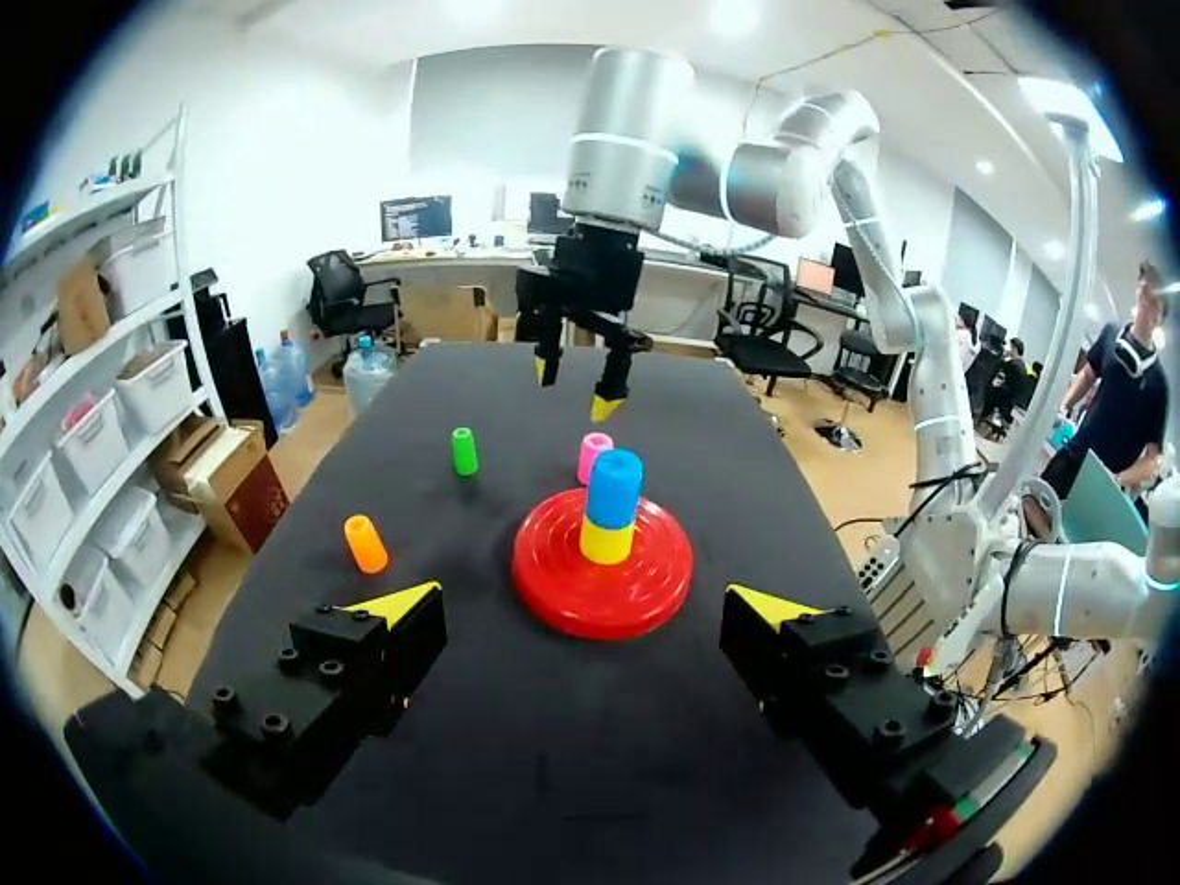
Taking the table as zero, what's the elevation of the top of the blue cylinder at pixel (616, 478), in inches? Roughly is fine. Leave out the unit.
5

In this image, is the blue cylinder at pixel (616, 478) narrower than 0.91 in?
No.

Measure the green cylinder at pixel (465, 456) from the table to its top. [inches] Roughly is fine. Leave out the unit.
2

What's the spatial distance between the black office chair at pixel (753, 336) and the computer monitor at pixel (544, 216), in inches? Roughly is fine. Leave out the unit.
68

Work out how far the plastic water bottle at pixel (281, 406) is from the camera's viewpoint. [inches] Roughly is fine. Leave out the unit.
70

